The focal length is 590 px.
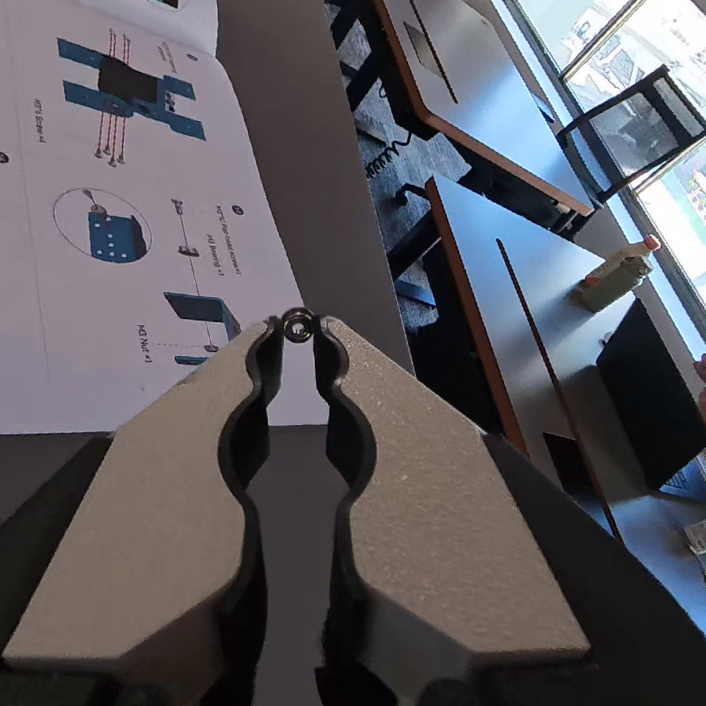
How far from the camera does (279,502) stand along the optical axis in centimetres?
17.9

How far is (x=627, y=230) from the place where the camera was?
11.623 feet

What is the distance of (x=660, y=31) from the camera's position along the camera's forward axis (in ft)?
12.699

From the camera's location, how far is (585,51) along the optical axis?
13.876ft

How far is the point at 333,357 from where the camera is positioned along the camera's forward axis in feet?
0.389

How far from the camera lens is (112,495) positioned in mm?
81

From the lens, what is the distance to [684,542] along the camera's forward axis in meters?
1.157

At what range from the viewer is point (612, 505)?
3.532 ft

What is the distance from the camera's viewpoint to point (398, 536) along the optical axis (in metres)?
0.078
